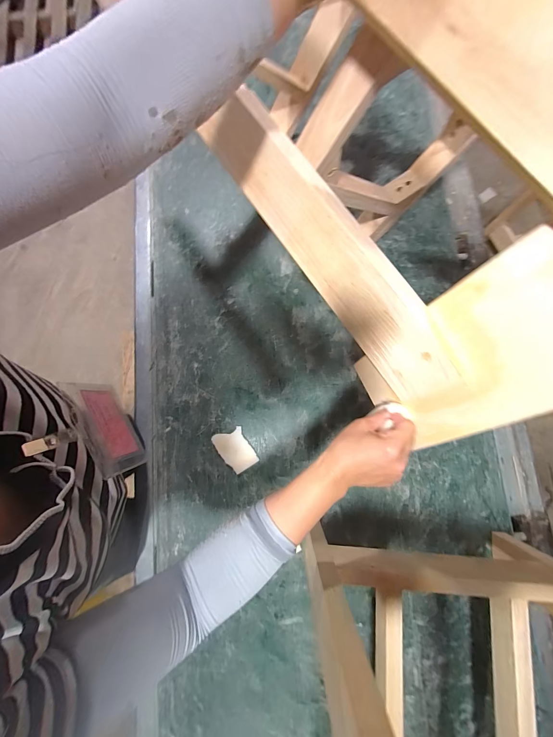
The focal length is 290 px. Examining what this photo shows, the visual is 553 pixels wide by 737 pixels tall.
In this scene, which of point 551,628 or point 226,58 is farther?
point 551,628

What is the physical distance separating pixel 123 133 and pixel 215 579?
40.3 centimetres

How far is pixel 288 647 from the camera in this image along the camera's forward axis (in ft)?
2.041

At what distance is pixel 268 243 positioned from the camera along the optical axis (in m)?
0.776

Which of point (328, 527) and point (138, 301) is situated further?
point (138, 301)

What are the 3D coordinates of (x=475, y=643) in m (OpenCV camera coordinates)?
(0.440, 0.607, 0.640)

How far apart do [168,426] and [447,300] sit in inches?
24.96

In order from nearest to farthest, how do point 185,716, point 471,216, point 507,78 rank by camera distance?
point 507,78, point 185,716, point 471,216

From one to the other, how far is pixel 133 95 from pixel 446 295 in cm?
31.7

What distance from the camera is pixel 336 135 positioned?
0.369 meters

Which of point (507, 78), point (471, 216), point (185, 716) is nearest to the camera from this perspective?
point (507, 78)

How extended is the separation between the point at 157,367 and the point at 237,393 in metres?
0.212

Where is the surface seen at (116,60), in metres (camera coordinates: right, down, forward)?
(-0.111, -0.214, 0.202)

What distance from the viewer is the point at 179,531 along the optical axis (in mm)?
662

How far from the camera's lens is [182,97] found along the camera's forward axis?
225mm

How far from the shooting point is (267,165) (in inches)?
13.92

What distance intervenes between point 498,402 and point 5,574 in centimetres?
38.9

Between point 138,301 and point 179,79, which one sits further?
point 138,301

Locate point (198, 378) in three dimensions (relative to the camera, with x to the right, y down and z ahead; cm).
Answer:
(-19.4, 2.6, 72.3)

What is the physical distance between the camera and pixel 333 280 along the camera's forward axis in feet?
1.163

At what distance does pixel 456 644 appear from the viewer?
0.618 metres

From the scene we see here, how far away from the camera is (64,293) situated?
5.213 ft

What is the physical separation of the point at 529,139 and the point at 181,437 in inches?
28.40
